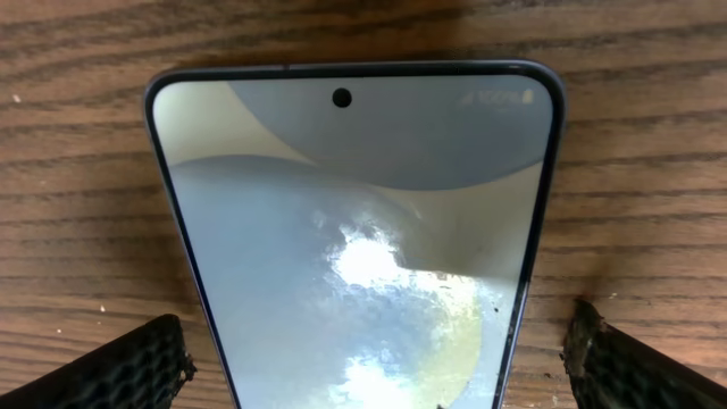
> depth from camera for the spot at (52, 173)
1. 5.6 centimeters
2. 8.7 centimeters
2. 8.7 centimeters
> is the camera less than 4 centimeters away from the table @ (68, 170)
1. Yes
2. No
2. No
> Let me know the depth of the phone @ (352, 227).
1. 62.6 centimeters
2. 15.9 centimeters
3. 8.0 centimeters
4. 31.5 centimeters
3. 8.0 centimeters
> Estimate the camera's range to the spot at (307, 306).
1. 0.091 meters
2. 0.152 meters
1. 0.091 meters
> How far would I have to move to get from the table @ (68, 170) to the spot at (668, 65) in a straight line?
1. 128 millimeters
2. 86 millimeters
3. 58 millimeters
1. 128 millimeters
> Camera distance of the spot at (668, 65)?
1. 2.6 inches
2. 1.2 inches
1. 2.6 inches
